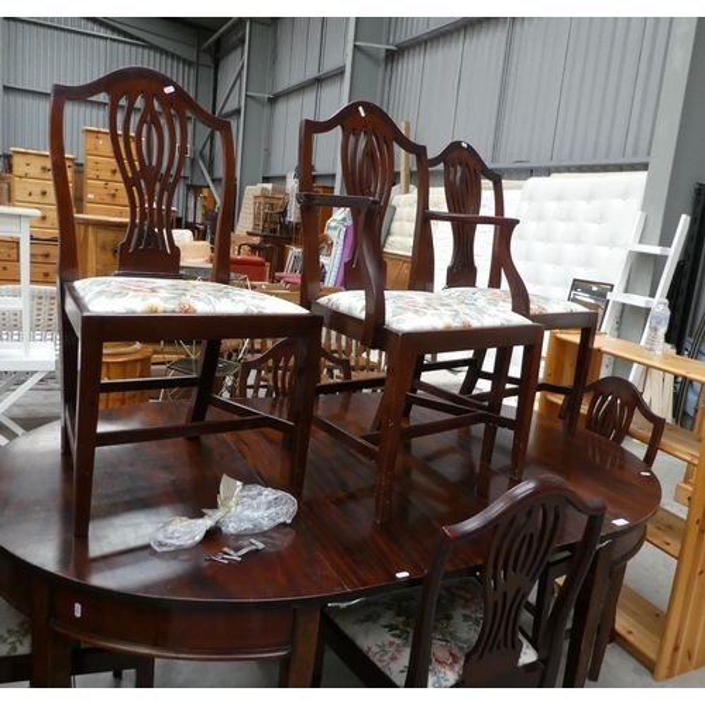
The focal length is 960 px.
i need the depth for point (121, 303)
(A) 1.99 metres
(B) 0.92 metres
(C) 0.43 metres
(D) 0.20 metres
(A)

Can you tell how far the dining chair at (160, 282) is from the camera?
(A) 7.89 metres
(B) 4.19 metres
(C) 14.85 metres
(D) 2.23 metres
(D)

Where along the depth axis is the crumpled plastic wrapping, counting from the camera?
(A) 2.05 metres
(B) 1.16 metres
(A)

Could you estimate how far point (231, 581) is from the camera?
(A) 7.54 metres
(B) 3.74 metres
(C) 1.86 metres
(C)

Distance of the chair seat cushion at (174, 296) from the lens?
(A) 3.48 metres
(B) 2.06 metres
(B)

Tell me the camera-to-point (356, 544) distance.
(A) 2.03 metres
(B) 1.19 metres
(A)

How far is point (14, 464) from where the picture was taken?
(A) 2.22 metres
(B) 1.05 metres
(A)

